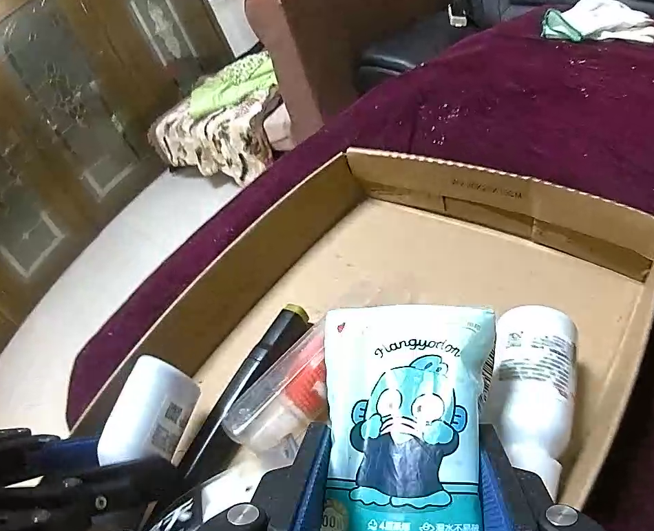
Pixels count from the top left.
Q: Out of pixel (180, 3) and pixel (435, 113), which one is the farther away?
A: Pixel (180, 3)
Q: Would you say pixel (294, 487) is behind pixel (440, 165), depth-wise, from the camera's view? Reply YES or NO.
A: NO
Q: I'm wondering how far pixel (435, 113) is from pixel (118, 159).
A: 295.2 cm
